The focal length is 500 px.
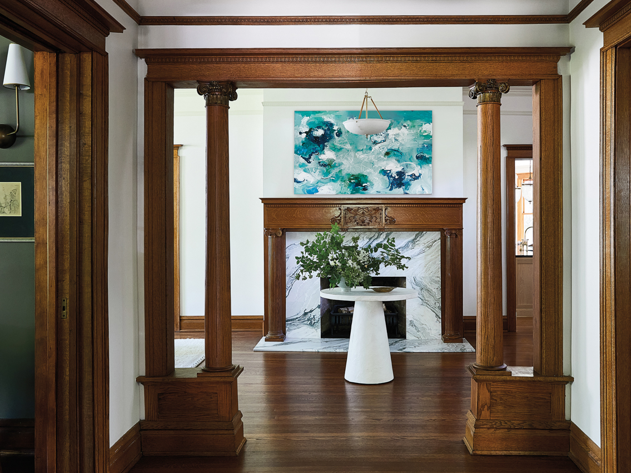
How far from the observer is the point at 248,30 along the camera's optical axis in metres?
3.06

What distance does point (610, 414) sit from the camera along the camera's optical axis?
7.81ft

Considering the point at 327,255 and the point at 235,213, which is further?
the point at 235,213

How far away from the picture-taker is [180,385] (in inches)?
119

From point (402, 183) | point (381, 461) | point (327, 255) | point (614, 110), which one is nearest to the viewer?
point (614, 110)

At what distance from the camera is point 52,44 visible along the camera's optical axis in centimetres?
236

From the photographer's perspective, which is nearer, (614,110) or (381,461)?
(614,110)

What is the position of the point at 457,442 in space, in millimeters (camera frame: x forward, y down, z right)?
(3077, 1307, 901)

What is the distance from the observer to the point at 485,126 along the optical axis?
9.92 ft

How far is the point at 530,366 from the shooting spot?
191 inches

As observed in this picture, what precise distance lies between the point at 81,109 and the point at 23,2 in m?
0.56

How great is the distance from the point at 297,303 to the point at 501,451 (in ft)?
12.2

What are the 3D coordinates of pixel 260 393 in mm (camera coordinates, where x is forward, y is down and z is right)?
(4169, 1322, -457)

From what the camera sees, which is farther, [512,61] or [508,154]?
[508,154]

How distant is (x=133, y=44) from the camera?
3040 mm

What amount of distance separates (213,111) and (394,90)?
12.3 feet

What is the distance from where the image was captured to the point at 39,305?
2452mm

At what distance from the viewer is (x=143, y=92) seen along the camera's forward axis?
3.08 meters

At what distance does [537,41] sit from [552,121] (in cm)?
49

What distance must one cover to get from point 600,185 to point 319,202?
12.8ft

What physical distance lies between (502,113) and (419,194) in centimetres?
172

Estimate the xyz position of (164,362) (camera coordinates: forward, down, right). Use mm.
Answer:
(3059, 769, -912)

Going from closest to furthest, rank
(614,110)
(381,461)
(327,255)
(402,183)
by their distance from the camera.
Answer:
(614,110) → (381,461) → (327,255) → (402,183)
